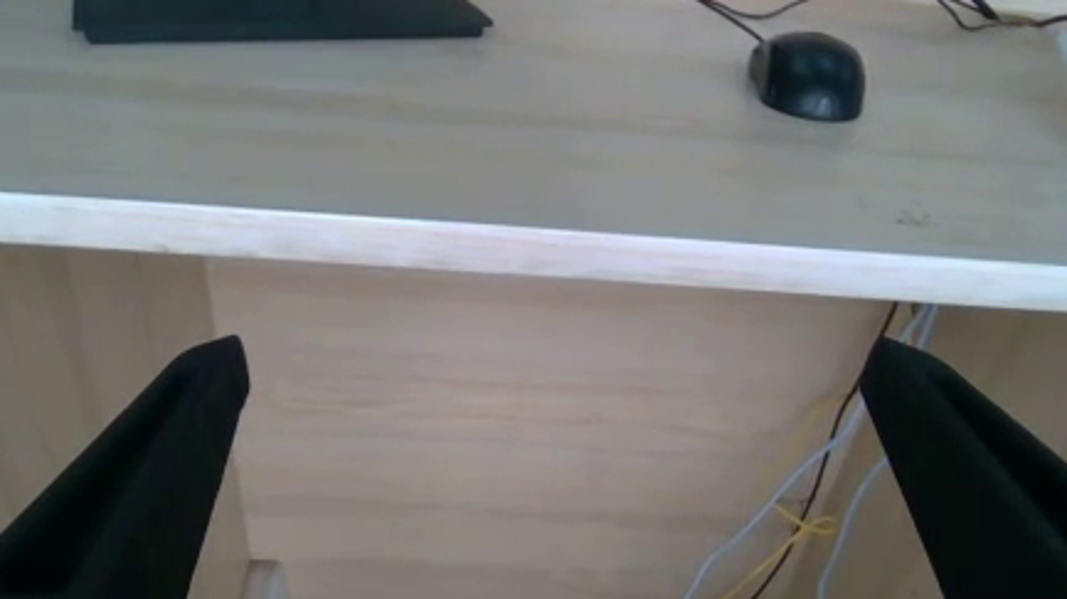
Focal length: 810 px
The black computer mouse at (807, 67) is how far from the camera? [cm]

40.9 cm

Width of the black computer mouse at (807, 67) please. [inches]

2.2 in

